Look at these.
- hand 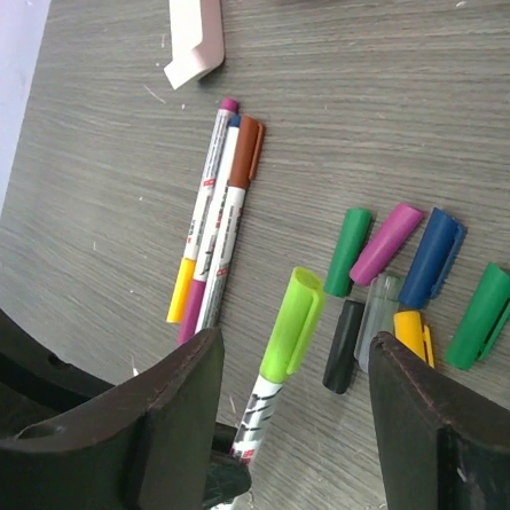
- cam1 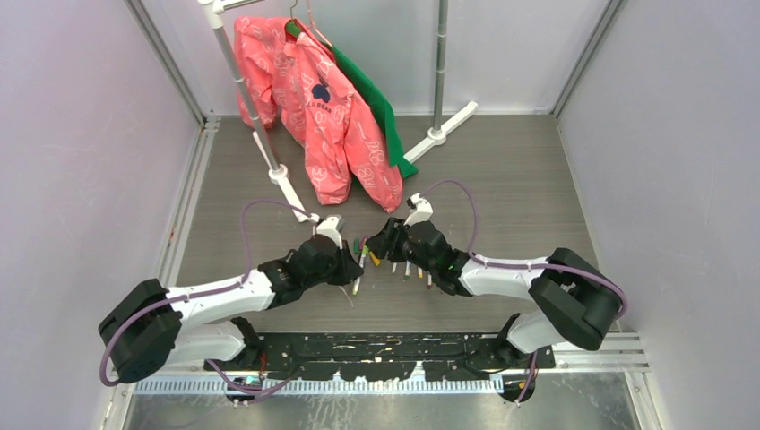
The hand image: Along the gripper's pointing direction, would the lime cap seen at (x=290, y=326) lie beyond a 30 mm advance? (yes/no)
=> No.
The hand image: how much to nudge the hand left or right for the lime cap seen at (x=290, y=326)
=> Left by 1 mm.
